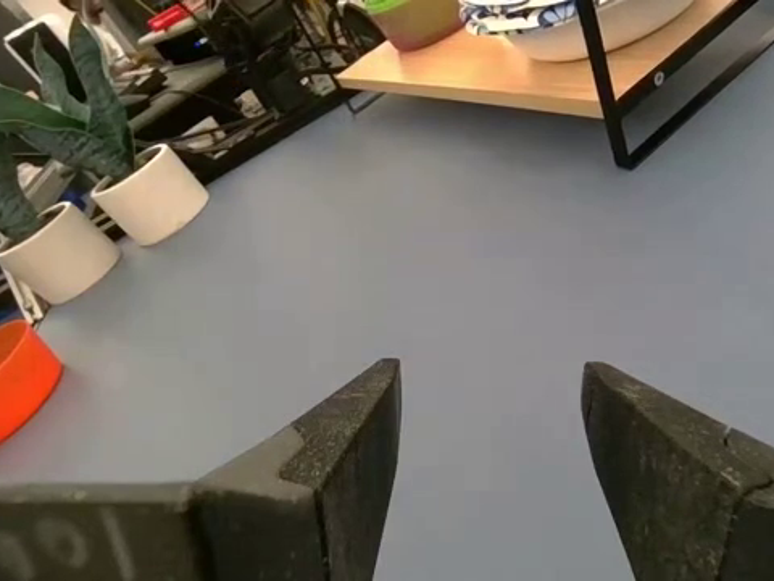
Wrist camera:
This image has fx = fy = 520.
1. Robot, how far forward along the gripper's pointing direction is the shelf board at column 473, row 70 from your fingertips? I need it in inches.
The shelf board at column 473, row 70: 14.1in.
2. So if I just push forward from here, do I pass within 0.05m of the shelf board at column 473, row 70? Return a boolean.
false
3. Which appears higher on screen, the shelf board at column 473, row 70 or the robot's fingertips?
In the image, the shelf board at column 473, row 70 appears higher than the robot's fingertips.
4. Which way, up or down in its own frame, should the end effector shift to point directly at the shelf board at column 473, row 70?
Move the gripper up.
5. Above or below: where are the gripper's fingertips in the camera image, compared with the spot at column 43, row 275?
In the camera image, the gripper's fingertips are below the spot at column 43, row 275.
